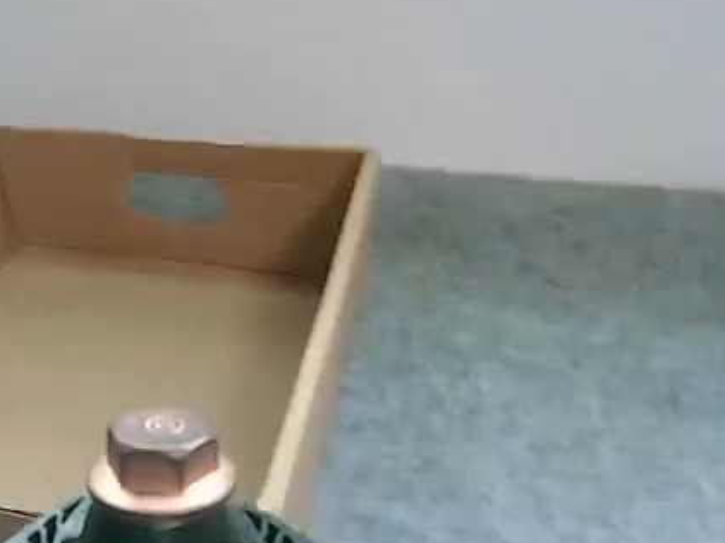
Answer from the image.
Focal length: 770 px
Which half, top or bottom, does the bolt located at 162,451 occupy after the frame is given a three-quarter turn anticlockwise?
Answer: Top.
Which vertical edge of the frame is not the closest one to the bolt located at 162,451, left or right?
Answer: Right.
